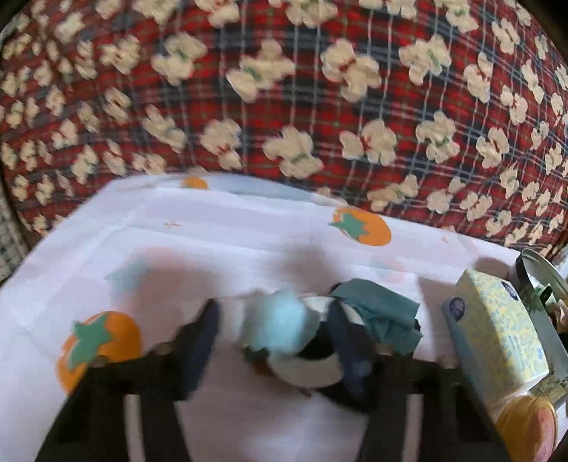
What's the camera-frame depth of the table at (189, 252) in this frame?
0.221 m
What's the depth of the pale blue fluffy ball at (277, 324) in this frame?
0.119 m
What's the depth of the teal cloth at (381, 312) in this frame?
0.141 m
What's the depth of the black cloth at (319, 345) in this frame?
0.120 m
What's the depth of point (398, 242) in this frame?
0.288 m
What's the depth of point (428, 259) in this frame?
0.264 m
